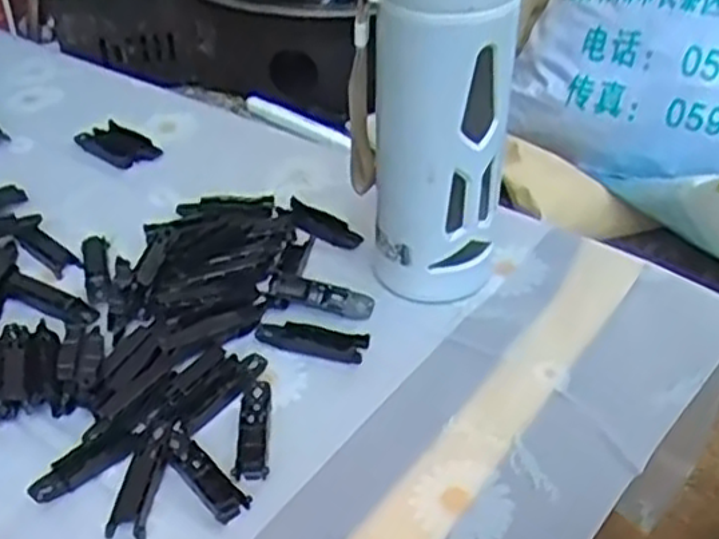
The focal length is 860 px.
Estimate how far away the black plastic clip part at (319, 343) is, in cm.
48.3
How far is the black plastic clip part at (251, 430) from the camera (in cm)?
43.9
